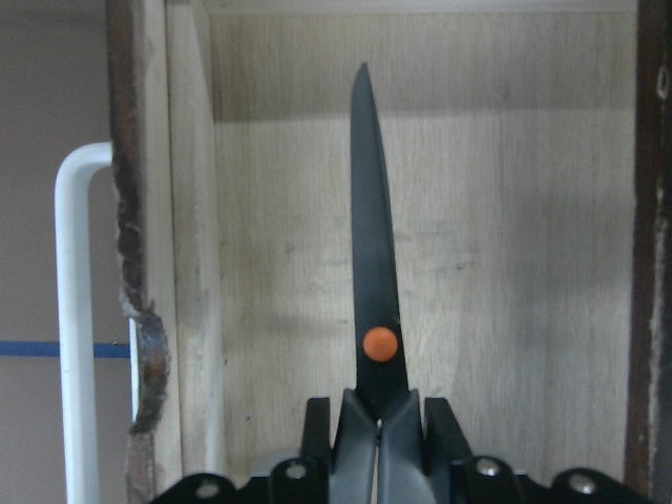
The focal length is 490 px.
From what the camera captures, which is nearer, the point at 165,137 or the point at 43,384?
the point at 165,137

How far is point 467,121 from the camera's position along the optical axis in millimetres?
234

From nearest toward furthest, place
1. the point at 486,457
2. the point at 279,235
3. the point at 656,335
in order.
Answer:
the point at 486,457
the point at 656,335
the point at 279,235

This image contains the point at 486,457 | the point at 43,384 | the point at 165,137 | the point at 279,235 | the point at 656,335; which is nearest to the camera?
the point at 486,457

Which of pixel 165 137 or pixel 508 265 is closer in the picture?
pixel 165 137

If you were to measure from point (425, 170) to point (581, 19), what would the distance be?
0.348 feet

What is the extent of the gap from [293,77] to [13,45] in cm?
21.6

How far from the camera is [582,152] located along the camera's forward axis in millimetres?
237

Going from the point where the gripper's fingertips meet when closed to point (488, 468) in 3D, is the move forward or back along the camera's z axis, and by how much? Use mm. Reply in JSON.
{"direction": "back", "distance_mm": 48}

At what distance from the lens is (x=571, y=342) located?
0.238 meters

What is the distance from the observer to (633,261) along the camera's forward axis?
0.533 feet

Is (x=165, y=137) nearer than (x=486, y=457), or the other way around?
(x=486, y=457)

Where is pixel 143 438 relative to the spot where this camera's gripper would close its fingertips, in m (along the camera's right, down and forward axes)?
(-0.079, 0.005, 0.005)

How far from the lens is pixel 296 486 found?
10.7 centimetres

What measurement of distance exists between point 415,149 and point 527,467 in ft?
0.544

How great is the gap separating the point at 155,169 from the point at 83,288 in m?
0.064

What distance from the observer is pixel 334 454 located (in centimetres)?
13.8

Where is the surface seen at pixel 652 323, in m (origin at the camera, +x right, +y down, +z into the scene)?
(0.100, 0.023, 0.155)

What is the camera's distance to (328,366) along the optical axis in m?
0.233

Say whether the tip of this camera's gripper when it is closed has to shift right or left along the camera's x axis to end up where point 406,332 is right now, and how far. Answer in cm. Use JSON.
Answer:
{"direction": "right", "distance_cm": 2.0}

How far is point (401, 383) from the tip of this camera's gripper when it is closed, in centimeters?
2.5

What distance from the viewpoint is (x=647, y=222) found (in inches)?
6.16

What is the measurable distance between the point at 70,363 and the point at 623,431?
0.842 feet

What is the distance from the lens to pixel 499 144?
0.235 metres

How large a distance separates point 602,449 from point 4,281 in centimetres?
37.0

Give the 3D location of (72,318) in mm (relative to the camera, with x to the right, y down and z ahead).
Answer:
(-107, 27, 194)

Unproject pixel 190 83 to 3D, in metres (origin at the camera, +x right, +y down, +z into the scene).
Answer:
(-0.061, -0.068, 0.197)
